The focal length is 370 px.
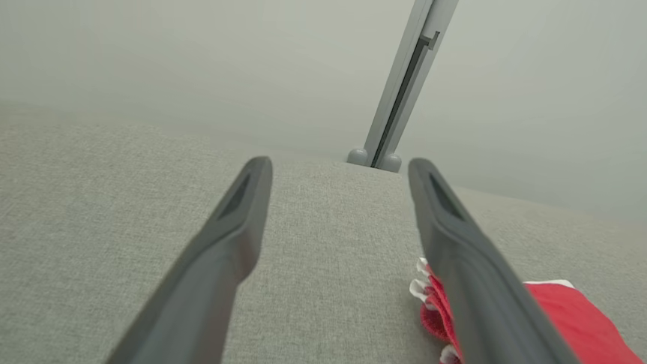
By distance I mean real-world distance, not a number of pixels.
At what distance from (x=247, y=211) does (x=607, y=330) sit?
0.922ft

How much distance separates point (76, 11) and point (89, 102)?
161mm

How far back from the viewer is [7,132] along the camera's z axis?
0.349 meters

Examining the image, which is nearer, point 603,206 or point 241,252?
point 241,252

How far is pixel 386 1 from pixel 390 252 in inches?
18.06

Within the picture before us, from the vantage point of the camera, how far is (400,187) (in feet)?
1.422

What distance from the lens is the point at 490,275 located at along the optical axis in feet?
0.231

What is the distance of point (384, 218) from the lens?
1.185ft

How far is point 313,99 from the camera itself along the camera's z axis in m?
0.685

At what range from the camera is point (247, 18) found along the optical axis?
1.969 feet

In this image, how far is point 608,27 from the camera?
615 millimetres

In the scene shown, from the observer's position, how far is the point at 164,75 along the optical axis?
0.654 meters

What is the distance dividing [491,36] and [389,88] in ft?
0.696

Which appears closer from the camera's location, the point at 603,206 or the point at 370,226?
the point at 370,226

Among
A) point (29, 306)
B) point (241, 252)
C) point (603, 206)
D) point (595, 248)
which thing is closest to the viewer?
point (241, 252)

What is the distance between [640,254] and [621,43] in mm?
449

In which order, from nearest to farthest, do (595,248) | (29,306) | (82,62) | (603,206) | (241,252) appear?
1. (241,252)
2. (29,306)
3. (595,248)
4. (82,62)
5. (603,206)

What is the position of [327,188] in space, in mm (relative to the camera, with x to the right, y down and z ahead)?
(5, 6, 389)

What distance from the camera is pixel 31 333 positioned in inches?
8.14

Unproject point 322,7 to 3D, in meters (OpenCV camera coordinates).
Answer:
(-0.004, -0.296, 0.592)

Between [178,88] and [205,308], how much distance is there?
67.6 cm

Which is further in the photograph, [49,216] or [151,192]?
[151,192]

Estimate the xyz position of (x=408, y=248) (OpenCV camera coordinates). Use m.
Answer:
(0.077, 0.059, 0.330)
